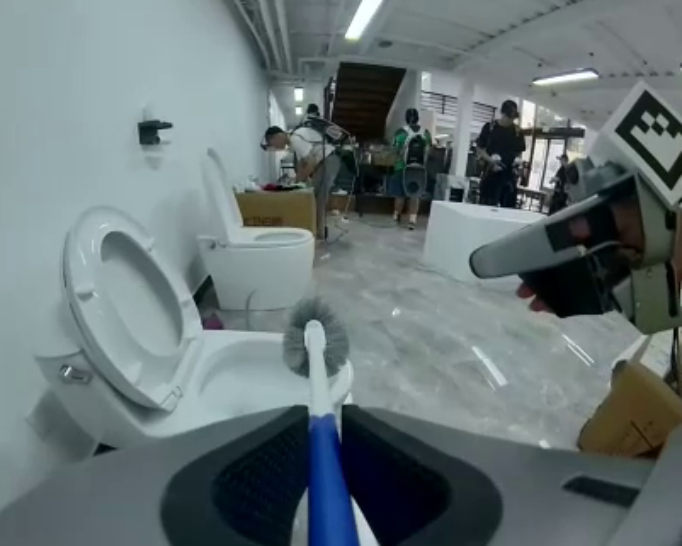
Compared with the spot at pixel (x=436, y=443), is the spot at pixel (x=293, y=46) farther from the camera?
=> Yep
What is the distance between the camera and the spot at pixel (x=342, y=48)? Answer in m. Number only.
=> 3.40
Out of the spot at pixel (x=397, y=320) and the spot at pixel (x=397, y=422), which one is the farther away?
=> spot at pixel (x=397, y=320)
